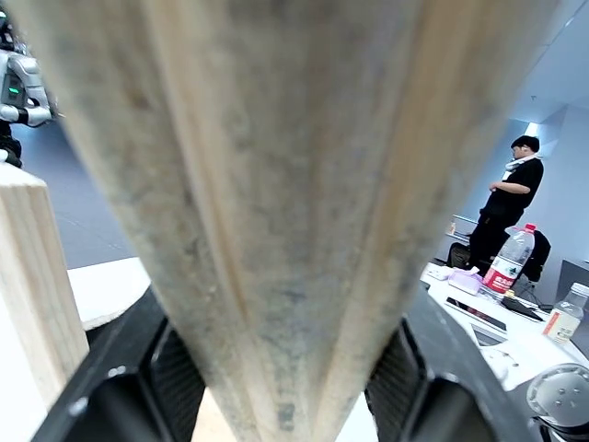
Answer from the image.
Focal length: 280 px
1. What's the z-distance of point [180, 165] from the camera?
Maybe 42 millimeters.
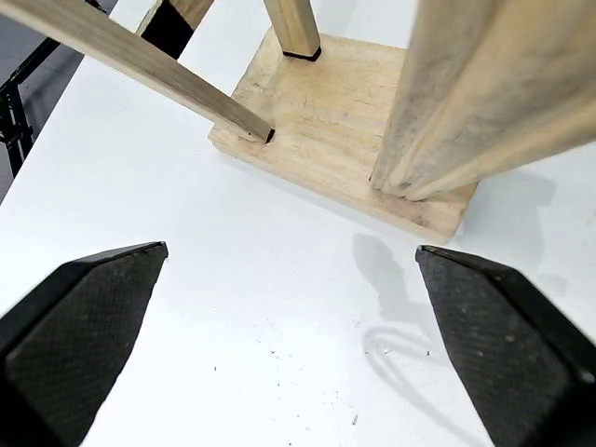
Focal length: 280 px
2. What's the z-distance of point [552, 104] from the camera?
Maybe 64 millimeters.
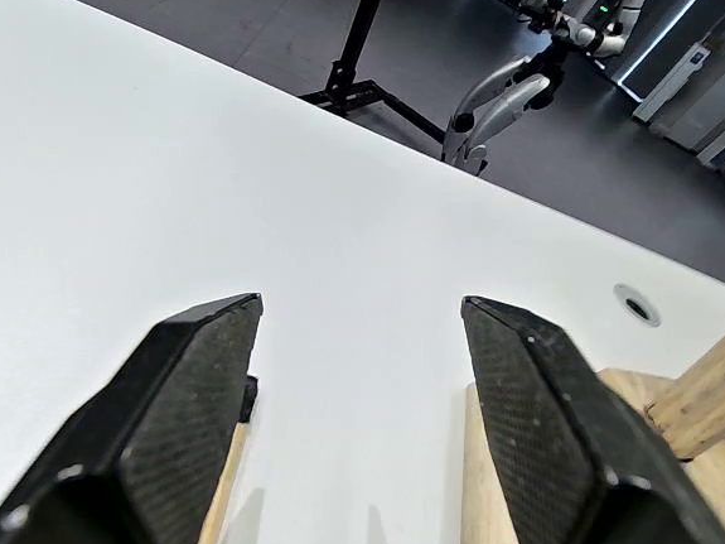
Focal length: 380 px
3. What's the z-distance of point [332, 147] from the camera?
Maybe 380 millimeters.
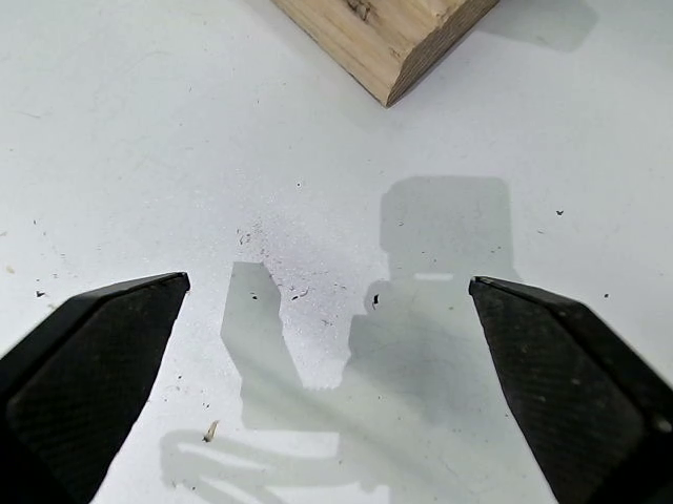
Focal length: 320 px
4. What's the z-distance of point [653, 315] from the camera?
Maybe 123 millimeters.
